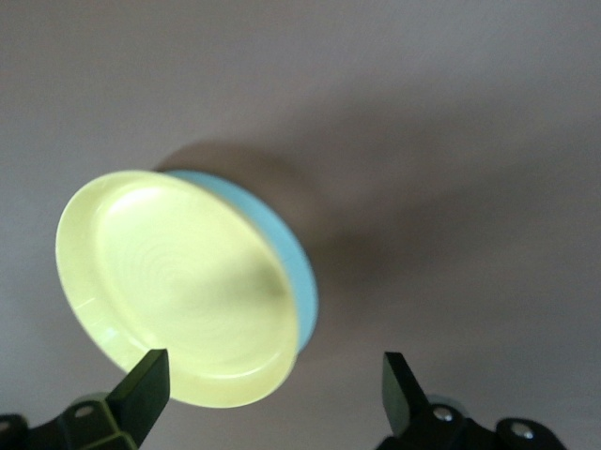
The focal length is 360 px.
the depth at the yellow plate? Answer in m. Around 0.247 metres.
Does the yellow plate fit in 0.2 metres of space side to side? yes
